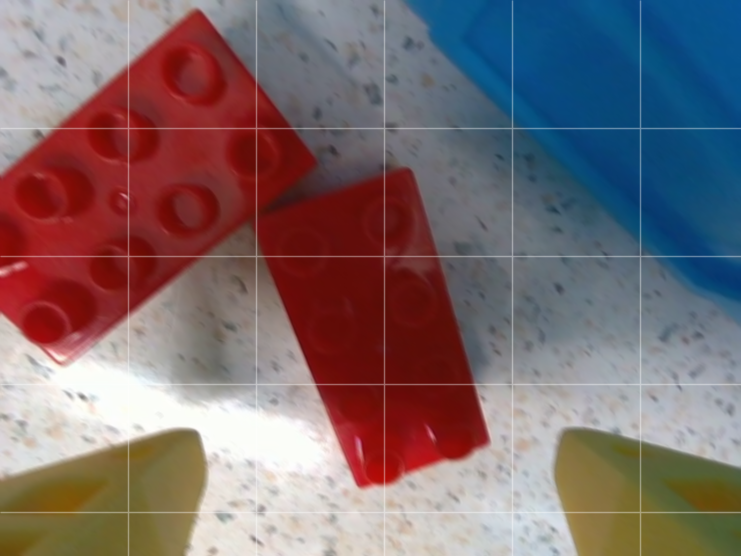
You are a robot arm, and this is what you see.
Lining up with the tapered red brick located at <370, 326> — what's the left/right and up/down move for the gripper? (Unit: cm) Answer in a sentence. Go 0.2 cm to the left and 2.5 cm up.
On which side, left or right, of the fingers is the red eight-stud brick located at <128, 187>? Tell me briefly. From what I can see, left.
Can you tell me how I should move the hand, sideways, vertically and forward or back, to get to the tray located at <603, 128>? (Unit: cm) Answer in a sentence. You'd move 3.3 cm to the right, 6.3 cm up and 0.2 cm forward.
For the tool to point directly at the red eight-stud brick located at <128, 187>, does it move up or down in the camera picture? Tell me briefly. Should be up.
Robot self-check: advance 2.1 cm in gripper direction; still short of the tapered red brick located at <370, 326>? no
